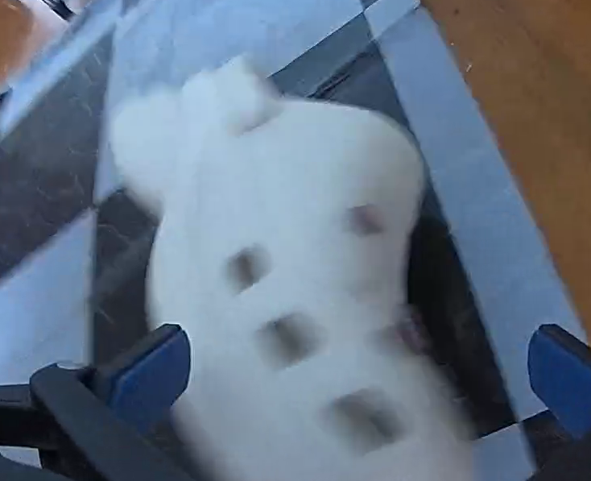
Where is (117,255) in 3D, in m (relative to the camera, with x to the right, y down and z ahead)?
(-0.130, 0.012, 0.424)

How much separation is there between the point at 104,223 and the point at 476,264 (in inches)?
12.11

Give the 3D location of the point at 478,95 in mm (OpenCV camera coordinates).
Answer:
(92, -73, 286)

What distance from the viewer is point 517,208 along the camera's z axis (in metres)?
0.249

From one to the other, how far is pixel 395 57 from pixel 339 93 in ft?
0.132

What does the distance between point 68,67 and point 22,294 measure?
0.316m

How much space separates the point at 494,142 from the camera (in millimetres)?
270

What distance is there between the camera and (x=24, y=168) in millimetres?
624

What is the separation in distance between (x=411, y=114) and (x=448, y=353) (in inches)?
5.20

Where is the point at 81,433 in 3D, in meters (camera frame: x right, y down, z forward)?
(-0.029, 0.026, 0.074)

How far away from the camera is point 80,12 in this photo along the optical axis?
74.5cm

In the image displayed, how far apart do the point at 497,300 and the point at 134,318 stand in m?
0.237

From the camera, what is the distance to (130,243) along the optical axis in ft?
1.376

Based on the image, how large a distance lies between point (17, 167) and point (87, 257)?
26.8cm

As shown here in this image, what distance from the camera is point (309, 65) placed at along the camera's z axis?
14.94 inches

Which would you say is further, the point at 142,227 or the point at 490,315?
the point at 142,227

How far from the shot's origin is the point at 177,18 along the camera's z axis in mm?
530

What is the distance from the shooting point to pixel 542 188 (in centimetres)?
24.5

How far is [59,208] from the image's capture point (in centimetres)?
52.0

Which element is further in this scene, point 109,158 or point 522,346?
point 109,158
